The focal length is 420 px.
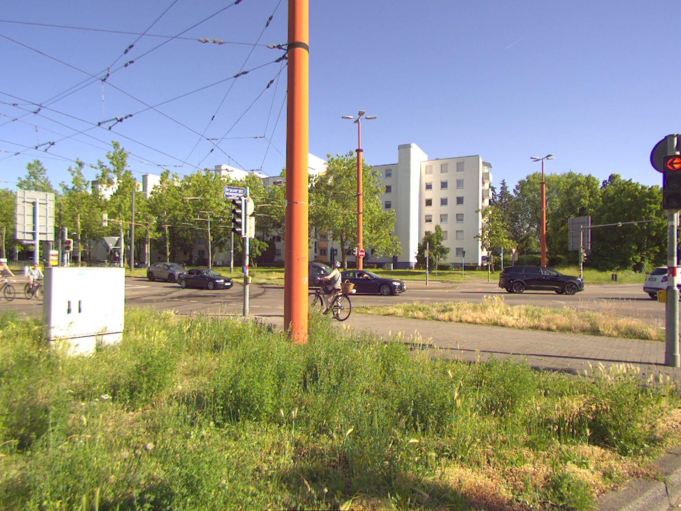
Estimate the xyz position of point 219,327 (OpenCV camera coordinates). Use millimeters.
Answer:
(-2258, 1289, 7674)

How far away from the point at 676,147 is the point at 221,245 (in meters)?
72.1

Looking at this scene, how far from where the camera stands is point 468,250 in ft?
233

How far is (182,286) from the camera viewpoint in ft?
88.9

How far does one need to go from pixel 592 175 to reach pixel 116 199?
255 ft

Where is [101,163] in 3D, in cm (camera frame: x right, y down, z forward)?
(-2550, -946, 4351)

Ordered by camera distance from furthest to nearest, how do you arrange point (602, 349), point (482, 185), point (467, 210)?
point (482, 185)
point (467, 210)
point (602, 349)

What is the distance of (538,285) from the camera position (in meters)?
25.6

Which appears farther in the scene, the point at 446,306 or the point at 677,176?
the point at 446,306

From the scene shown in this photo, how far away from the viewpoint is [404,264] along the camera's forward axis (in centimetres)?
7131

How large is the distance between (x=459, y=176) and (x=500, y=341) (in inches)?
2651

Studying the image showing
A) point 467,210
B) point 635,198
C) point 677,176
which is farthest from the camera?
point 467,210

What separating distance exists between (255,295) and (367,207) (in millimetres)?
37024

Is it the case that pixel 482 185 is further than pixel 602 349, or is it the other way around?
pixel 482 185

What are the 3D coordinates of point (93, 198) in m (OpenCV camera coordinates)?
(-26.34, -5.85, 43.49)

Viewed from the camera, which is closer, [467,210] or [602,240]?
[602,240]

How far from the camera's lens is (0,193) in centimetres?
5959

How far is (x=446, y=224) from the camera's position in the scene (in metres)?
72.6

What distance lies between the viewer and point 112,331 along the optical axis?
7040mm

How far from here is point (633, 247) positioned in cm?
6226

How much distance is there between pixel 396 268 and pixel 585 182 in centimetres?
4123

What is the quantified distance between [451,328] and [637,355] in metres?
3.65

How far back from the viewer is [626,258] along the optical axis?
61.8 m
